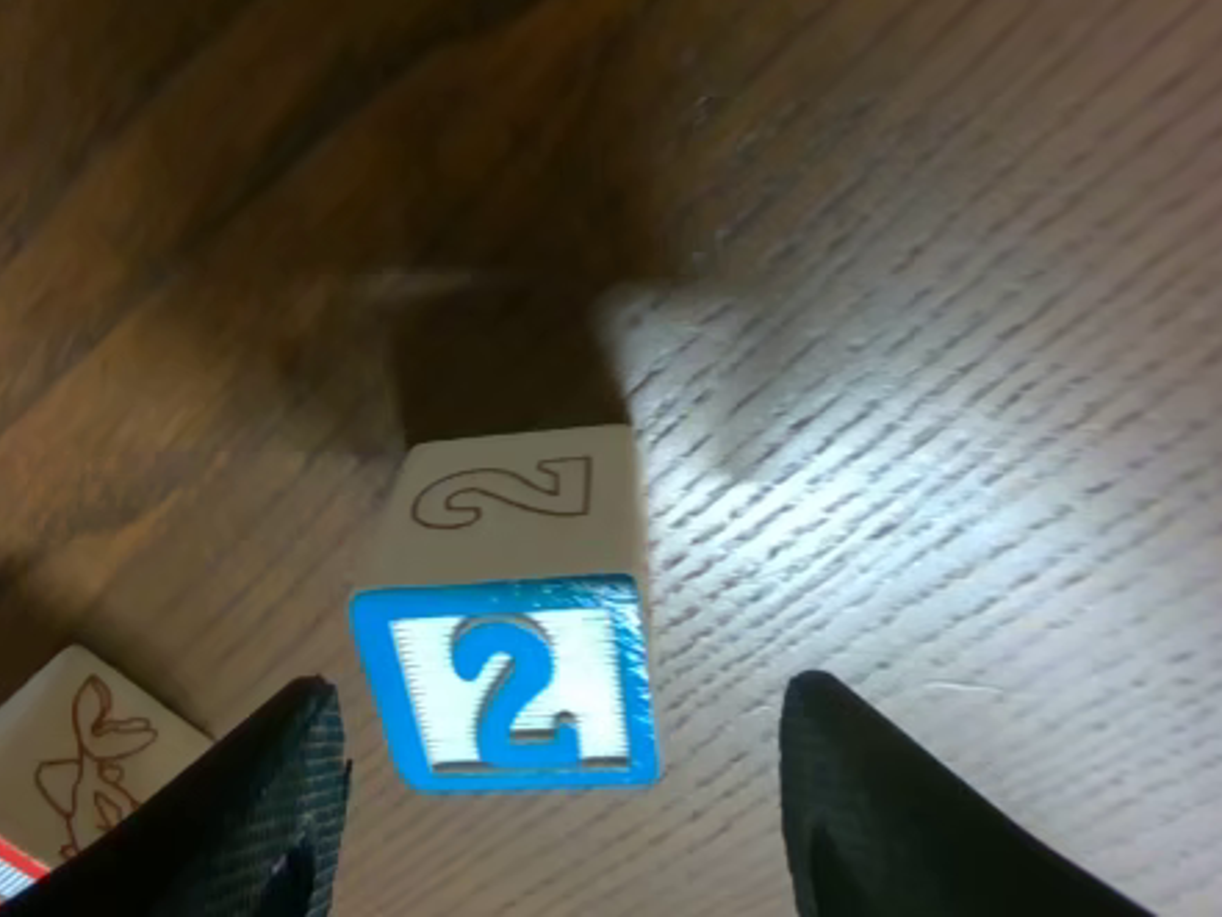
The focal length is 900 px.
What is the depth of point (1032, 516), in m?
0.11
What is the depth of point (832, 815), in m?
0.08
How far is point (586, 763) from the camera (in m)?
0.10
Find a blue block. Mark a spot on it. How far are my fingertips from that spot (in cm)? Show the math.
Where the fingertips would meet: at (549, 744), depth ~ 9.5 cm
Blue block: at (500, 657), depth ~ 9.1 cm
Ahead = object depth - fingertip depth = 9.1 - 9.5 = -0.4 cm
Right of the fingertips ~ -0.5 cm
Down from the fingertips ~ -1.0 cm
Total distance = sqrt(ahead**2 + right**2 + down**2) = sqrt((-0.4)**2 + (-0.5)**2 + (-1.0)**2) = 1.2 cm
